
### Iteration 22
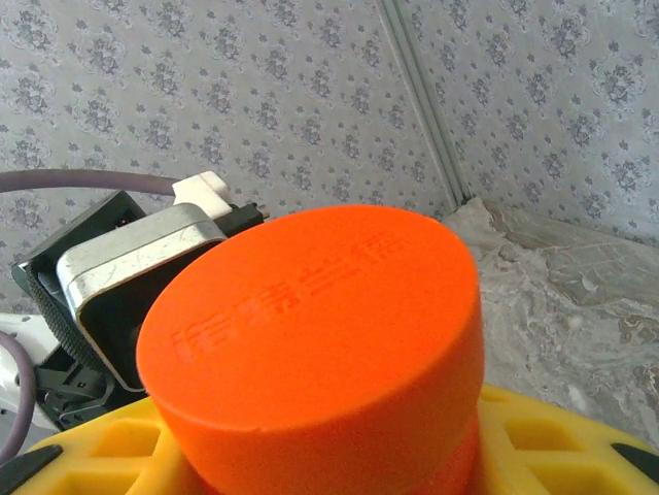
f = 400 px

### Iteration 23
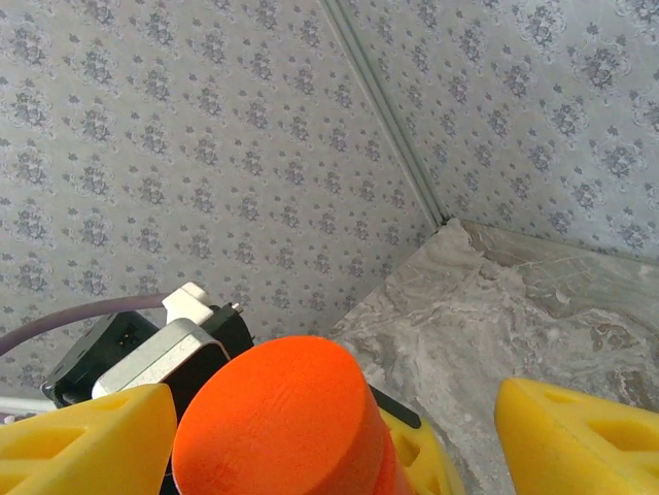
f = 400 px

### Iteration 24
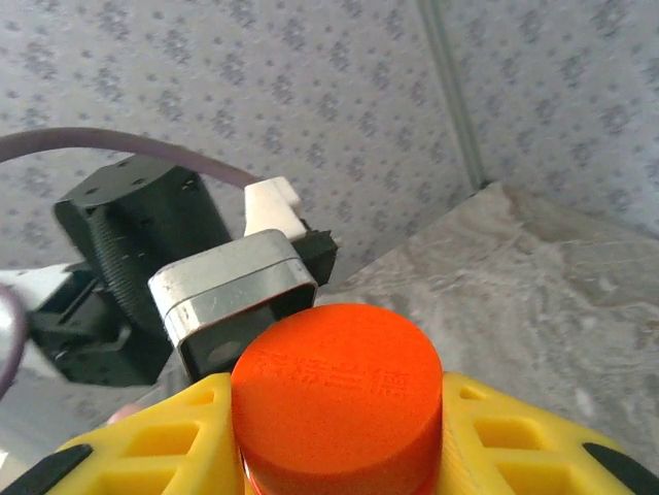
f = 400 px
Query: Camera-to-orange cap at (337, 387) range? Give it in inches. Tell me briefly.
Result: 3.2 in.
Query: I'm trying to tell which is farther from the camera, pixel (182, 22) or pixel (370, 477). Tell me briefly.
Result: Pixel (182, 22).
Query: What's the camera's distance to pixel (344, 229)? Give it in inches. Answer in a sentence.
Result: It's 32.7 in away.
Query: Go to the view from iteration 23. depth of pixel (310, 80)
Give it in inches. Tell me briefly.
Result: Roughly 30.4 in from the viewpoint.
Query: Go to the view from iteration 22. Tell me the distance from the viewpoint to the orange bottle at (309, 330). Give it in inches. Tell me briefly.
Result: Depth: 2.1 in.
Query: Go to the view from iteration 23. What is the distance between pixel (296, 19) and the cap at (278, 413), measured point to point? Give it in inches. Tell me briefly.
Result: roughly 31.1 in
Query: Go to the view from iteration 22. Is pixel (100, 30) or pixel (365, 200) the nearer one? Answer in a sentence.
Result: It's pixel (100, 30).
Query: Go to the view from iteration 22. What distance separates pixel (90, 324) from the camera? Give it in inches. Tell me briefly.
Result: 3.7 in.
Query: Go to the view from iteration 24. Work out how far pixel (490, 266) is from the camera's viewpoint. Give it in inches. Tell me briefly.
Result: Roughly 25.7 in.
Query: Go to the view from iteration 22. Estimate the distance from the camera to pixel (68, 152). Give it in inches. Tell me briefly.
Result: Close to 24.0 in.
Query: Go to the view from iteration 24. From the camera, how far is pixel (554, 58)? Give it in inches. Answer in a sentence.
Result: The camera is 22.0 in from pixel (554, 58).
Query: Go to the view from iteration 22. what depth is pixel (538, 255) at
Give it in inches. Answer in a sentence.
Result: Pixel (538, 255) sits about 25.4 in away.
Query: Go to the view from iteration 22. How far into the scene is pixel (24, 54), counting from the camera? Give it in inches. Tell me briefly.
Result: About 22.0 in.
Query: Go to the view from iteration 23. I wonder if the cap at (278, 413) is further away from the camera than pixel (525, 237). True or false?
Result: false
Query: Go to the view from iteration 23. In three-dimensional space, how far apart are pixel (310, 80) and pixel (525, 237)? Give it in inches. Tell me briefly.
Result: 19.9 in or so.
